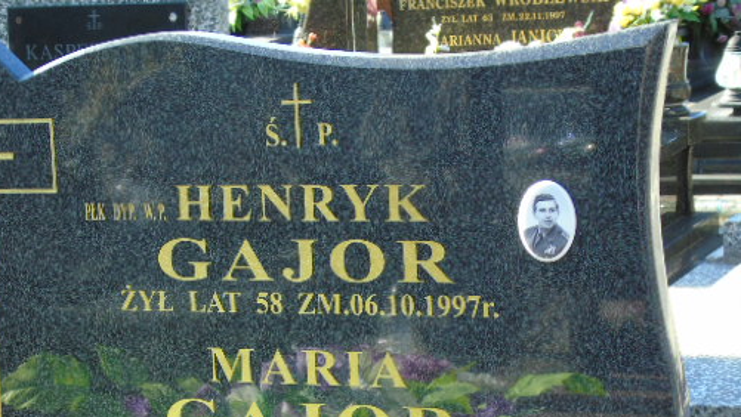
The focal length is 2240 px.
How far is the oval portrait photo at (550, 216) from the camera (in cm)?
321.9
